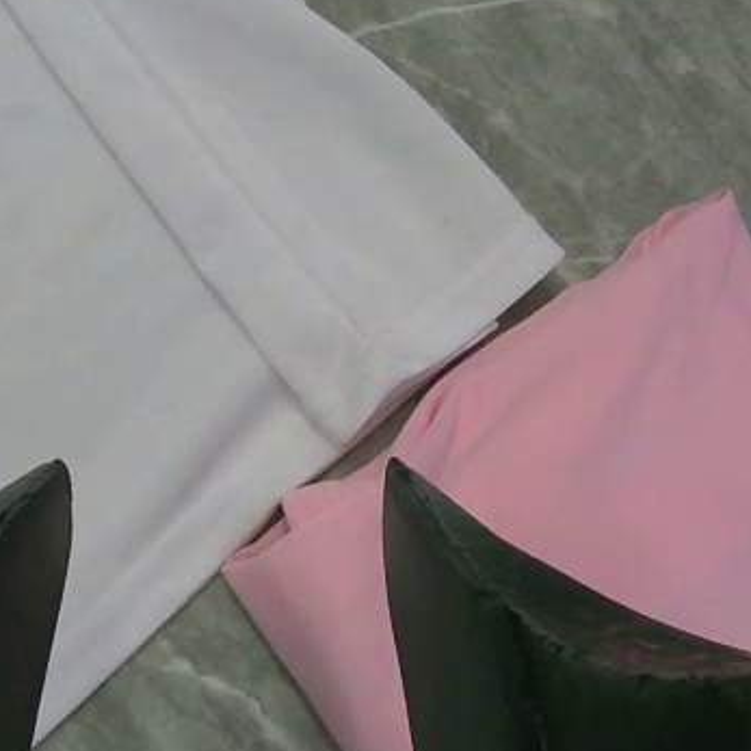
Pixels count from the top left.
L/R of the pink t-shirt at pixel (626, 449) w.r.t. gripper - Right.
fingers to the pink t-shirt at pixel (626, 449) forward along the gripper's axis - 0.071 metres.
